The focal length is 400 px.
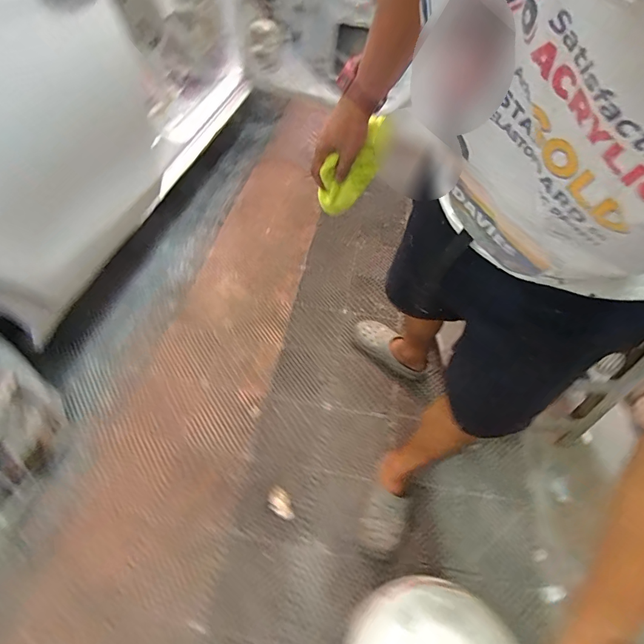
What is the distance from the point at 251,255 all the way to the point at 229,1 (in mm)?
1199

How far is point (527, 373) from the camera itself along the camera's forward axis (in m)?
0.713

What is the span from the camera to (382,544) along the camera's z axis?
1014mm

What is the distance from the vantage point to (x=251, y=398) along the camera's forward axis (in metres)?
1.294

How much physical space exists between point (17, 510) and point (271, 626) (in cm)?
70.1

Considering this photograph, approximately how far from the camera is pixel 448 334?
44.97 inches

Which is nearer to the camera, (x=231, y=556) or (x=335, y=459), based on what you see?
(x=231, y=556)

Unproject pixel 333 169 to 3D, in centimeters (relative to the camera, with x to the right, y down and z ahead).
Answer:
(2.0, -25.8, 68.4)

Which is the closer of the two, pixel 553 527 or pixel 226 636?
pixel 226 636

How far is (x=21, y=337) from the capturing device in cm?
101.5

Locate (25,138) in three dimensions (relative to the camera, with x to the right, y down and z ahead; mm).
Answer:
(-680, -420, 926)

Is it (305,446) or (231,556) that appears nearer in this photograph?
(231,556)

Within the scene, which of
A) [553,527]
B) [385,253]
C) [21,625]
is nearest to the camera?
[21,625]

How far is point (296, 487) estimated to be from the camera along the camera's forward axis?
3.694 ft

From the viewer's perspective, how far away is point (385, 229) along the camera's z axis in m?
1.768

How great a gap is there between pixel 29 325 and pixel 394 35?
41.43 inches

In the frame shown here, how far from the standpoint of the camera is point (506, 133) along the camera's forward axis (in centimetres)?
30.7

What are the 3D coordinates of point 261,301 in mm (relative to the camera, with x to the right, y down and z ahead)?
(-231, -77, 1532)

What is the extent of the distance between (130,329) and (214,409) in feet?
1.560

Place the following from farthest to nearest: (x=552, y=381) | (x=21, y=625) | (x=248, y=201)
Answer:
(x=248, y=201) → (x=21, y=625) → (x=552, y=381)

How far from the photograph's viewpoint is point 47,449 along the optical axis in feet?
3.643

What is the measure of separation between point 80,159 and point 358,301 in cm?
99.7

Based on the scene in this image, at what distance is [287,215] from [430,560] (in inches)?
57.13
